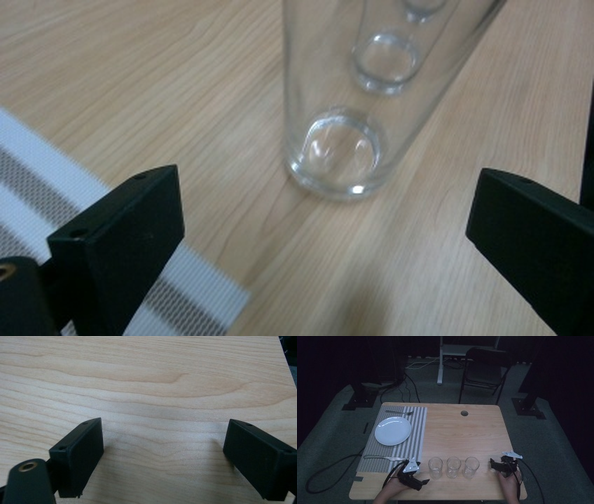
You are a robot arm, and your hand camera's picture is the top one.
| distance camera to the striped mat at (42,182) (cm) | 14.4 |
| camera range gap the spot at pixel (509,107) over the spot at pixel (77,143) (cm) | 3.2 |
| the spot at pixel (257,92) distance to camera (cm) | 18.3 |
